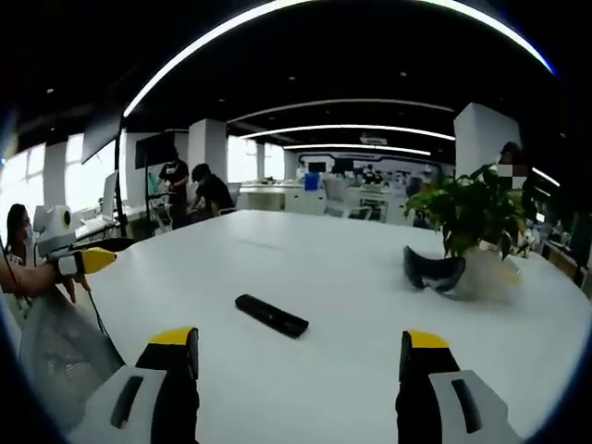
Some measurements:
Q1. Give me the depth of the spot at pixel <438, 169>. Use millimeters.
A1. 4254 mm

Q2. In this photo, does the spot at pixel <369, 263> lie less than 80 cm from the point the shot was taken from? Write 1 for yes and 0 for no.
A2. 1

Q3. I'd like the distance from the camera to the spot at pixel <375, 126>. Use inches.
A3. 154.4 in

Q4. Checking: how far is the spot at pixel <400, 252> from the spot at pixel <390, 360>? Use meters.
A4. 0.476 m

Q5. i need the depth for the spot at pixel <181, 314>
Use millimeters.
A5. 310 mm

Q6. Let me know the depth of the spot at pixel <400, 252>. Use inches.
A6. 24.6 in

